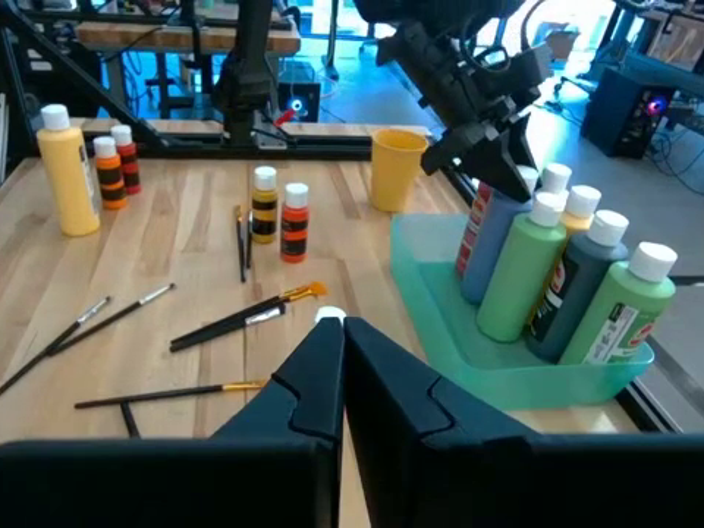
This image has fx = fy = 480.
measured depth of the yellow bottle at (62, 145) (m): 0.55
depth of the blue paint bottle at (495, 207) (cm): 49
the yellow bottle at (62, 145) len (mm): 161
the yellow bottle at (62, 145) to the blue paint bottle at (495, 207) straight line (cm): 49
